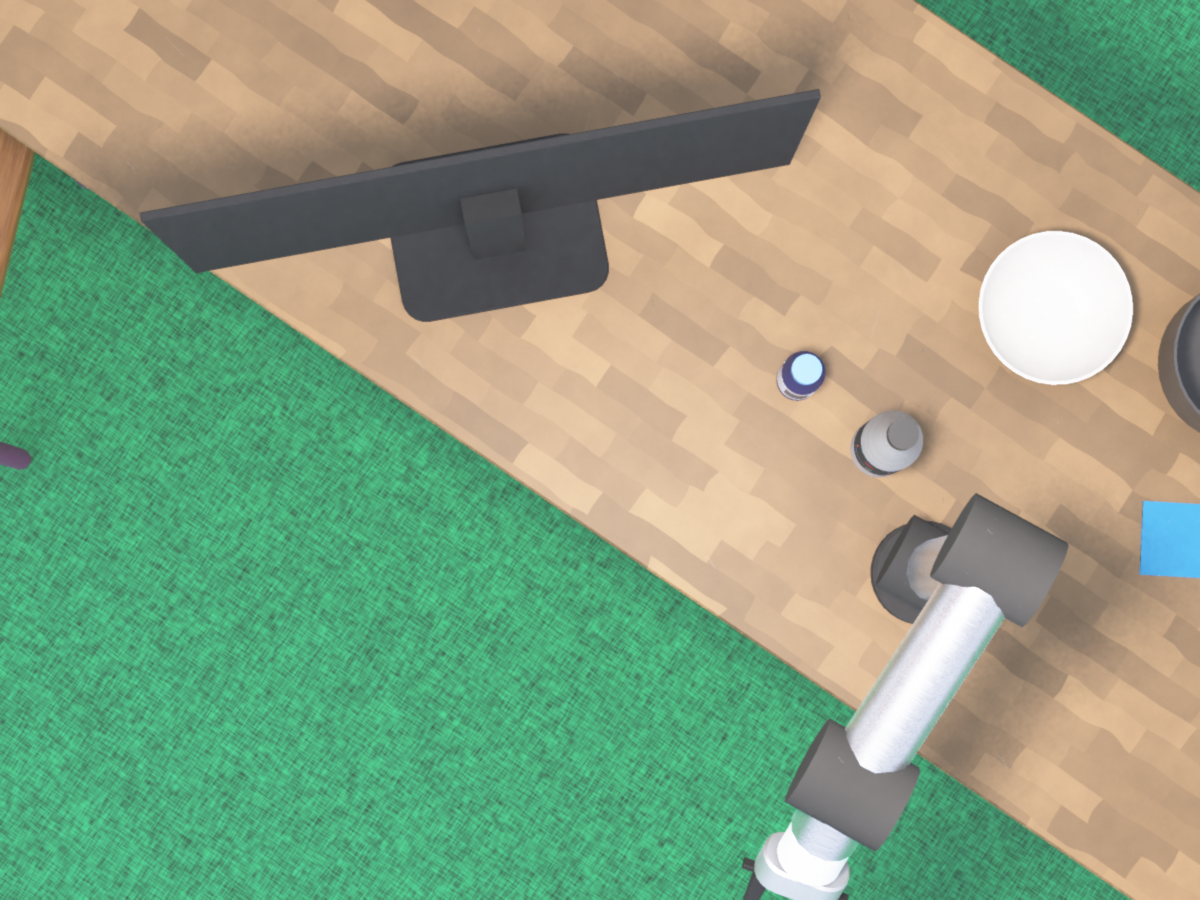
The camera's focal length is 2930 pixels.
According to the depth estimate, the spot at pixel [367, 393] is 3.84 meters from the camera.
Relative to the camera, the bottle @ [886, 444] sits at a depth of 2.86 meters.
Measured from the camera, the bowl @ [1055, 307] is 3.07 meters away.
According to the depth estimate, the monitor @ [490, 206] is 2.79 meters from the camera.
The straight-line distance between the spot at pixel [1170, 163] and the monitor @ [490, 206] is 1.39 meters.
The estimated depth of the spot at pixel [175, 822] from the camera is 3.80 meters.
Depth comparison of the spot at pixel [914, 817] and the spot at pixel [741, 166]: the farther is the spot at pixel [914, 817].
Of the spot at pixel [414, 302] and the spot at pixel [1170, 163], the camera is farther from the spot at pixel [1170, 163].
